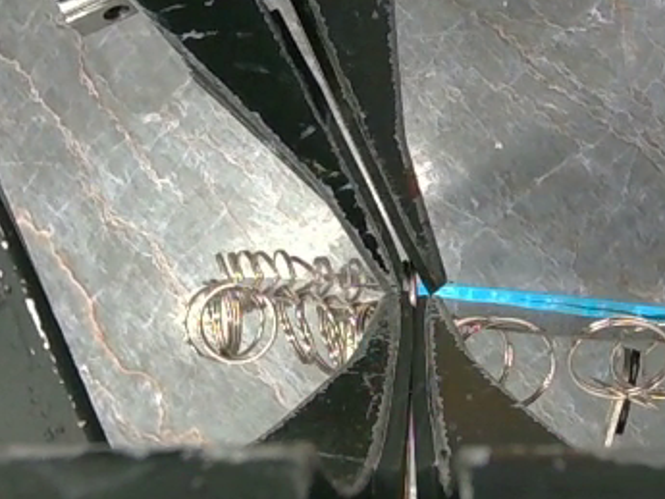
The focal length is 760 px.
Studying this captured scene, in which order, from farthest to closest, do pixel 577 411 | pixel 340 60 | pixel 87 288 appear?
pixel 87 288 → pixel 577 411 → pixel 340 60

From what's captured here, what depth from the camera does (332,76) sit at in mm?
130

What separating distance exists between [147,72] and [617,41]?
217 millimetres

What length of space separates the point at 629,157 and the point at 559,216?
3.7 cm

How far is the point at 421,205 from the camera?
0.502ft

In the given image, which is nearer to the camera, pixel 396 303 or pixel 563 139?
pixel 396 303

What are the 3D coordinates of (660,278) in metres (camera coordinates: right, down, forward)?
(0.129, 0.012, 0.285)

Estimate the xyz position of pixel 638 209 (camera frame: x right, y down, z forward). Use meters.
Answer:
(0.123, -0.016, 0.290)

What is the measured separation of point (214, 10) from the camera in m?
0.116

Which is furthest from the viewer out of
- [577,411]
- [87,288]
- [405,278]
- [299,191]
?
[87,288]

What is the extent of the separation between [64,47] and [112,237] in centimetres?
10.1

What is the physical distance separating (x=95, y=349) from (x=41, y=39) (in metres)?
0.157

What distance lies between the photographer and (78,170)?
0.375 meters

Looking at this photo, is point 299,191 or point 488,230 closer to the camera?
point 488,230

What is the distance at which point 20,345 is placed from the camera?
0.374 m

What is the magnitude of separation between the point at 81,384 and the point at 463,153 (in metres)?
0.204

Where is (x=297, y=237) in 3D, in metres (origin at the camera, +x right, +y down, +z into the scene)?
(-0.014, -0.005, 0.336)

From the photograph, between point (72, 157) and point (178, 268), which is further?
point (72, 157)

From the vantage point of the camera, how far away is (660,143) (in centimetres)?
28.9

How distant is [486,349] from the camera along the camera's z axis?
1.000ft

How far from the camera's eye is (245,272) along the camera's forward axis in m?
0.342

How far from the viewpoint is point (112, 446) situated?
356 mm

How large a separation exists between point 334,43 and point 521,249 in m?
0.199
